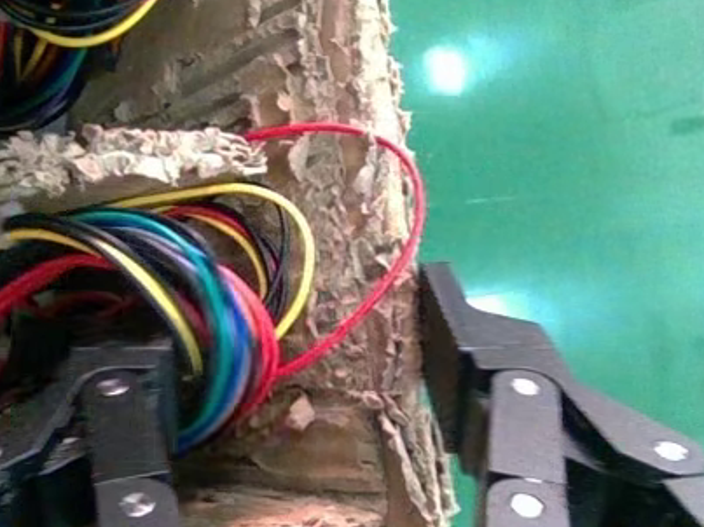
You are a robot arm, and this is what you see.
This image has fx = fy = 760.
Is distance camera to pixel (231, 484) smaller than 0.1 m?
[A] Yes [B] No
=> [B]
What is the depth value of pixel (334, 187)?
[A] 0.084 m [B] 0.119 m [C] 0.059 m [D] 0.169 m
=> [D]
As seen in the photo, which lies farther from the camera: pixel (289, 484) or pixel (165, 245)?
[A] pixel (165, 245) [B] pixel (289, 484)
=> [B]
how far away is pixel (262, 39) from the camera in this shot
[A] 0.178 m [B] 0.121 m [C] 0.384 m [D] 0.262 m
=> [A]
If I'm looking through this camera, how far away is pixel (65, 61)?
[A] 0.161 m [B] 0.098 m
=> [A]
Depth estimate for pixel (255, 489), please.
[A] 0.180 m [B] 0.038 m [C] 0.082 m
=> [A]
